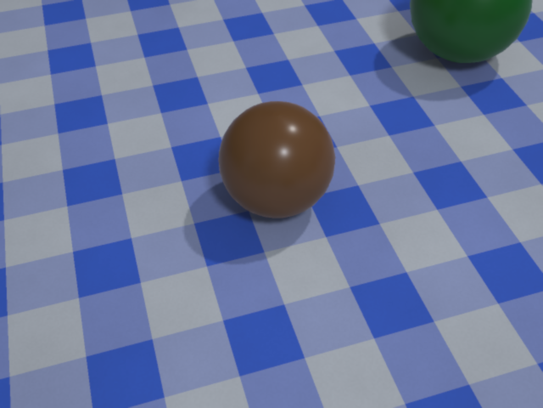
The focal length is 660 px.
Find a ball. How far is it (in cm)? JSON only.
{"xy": [277, 159], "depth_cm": 20.7}
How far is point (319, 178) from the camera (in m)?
0.21
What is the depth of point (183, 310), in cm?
20.9
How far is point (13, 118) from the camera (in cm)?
27.6
